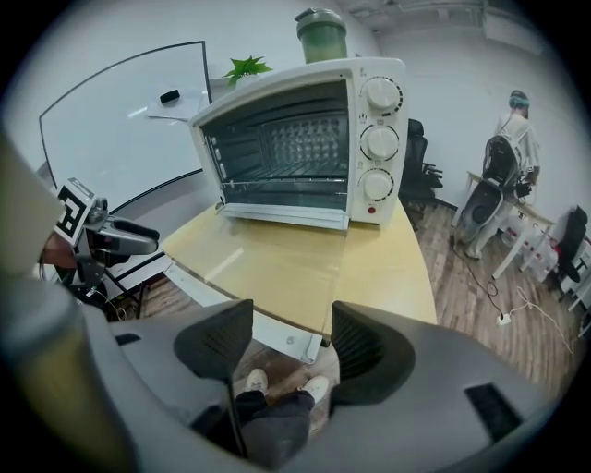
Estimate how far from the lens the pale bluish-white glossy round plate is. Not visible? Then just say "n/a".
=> n/a
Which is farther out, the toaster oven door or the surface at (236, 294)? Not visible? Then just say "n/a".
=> The toaster oven door.
